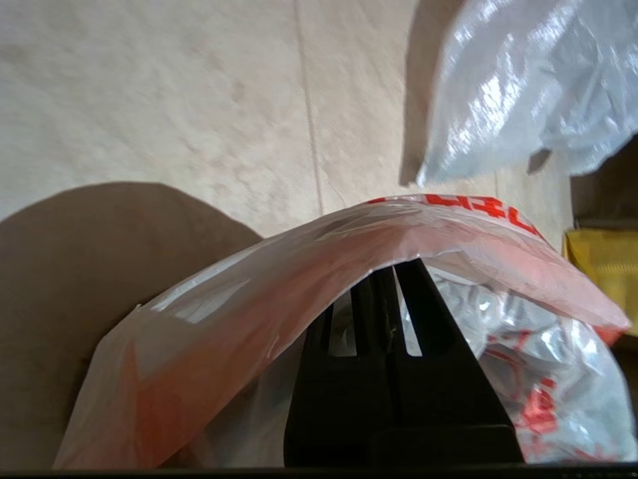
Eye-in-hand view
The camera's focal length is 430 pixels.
[request] Could you estimate how far the surface at (261, 46) is from the camera, in cm? No need to be exact. Digits only.
[reply] 39
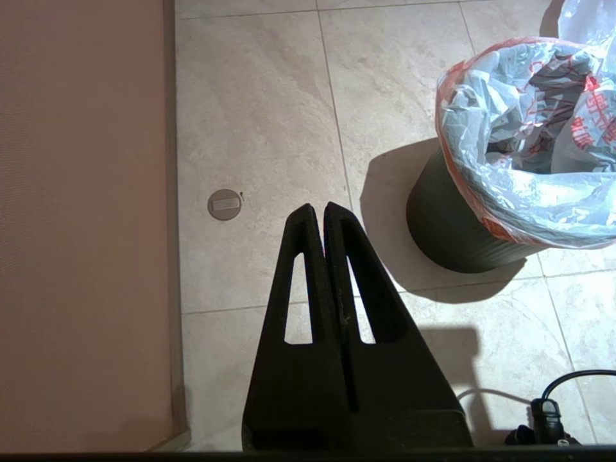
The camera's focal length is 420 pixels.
[request] Could you estimate how far the surface at (34, 264) is from the camera, in cm? No need to be exact. Digits only.
[reply] 30
